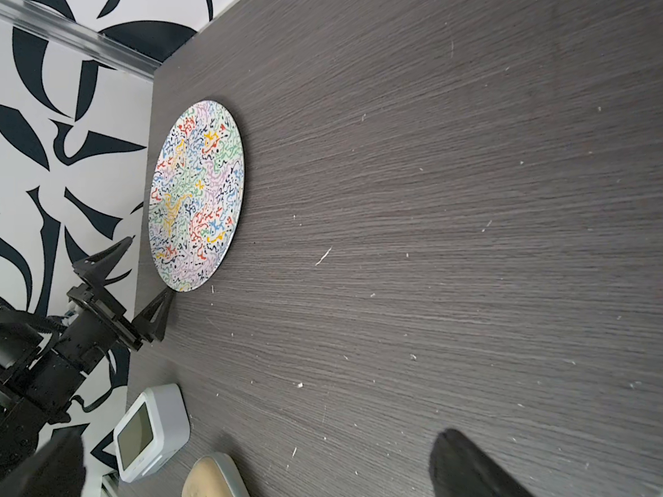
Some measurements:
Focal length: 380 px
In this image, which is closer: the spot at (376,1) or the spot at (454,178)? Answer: spot at (454,178)
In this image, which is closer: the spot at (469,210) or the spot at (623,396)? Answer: spot at (623,396)
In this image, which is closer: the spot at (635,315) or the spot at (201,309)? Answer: spot at (635,315)
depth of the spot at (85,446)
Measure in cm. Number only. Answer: 61.7
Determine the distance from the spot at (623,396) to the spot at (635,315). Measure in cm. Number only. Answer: 3.9
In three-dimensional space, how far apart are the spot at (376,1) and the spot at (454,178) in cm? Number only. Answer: 17.9
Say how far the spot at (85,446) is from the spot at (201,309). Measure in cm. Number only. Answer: 38.6
